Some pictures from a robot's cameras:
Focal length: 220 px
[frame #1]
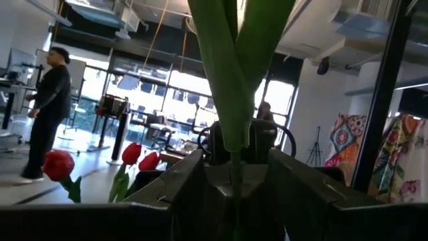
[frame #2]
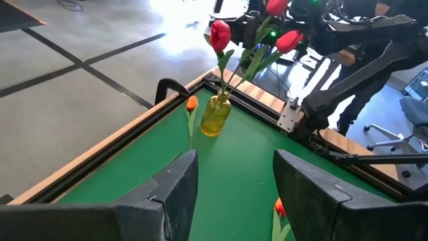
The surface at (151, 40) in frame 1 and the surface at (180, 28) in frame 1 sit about 0.66 m from each other.
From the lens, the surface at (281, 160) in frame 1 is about 0.09 m away.
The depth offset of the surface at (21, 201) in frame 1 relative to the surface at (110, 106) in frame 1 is -1.85 m.
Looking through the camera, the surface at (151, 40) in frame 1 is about 4.46 m away.
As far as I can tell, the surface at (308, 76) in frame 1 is 4.51 m from the camera.
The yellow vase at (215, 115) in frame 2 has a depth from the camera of 0.56 m.
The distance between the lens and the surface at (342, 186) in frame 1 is 0.07 m.
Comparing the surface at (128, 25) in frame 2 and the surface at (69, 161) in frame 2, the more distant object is the surface at (128, 25) in frame 2.
